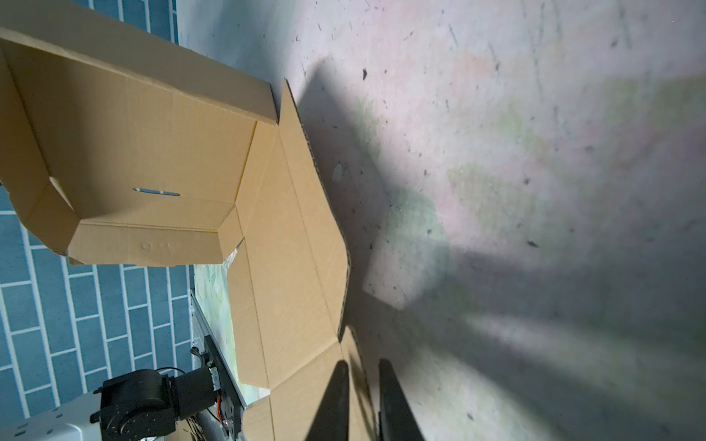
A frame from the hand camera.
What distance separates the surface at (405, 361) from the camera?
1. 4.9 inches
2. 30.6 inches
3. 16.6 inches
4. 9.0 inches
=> 1
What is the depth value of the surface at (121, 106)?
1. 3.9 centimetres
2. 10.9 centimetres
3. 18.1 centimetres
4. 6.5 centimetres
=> 3
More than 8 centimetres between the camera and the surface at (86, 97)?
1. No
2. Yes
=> 2
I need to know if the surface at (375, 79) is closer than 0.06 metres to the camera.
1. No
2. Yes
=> 1
